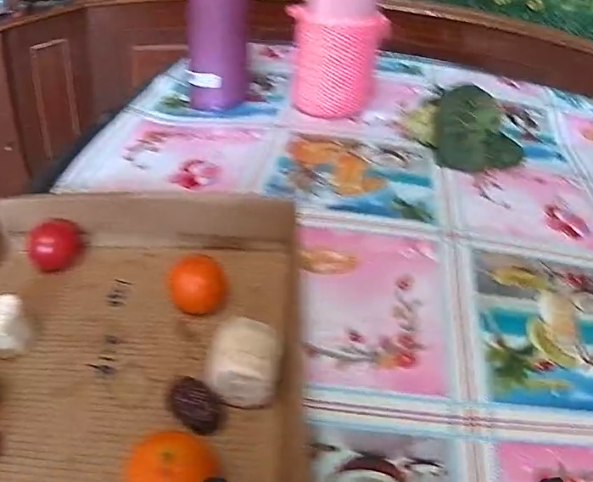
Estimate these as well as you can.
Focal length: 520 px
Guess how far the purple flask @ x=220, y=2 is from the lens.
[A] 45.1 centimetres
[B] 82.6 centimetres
A
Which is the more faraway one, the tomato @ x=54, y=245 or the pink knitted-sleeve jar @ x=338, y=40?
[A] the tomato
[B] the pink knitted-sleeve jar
B
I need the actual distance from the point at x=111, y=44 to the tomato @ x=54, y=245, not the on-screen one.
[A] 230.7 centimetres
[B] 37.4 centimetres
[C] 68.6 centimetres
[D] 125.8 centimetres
D
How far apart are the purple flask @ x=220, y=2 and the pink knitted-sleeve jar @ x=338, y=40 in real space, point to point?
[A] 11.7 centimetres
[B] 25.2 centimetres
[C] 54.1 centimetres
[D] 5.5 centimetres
A
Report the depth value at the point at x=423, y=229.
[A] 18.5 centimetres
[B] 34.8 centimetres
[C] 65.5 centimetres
B
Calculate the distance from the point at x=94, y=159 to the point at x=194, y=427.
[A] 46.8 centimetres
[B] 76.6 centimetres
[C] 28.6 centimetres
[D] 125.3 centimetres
C
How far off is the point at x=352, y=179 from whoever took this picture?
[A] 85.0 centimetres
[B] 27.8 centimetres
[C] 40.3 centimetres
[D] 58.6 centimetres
C
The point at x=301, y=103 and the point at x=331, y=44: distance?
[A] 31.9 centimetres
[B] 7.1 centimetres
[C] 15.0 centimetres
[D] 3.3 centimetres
B
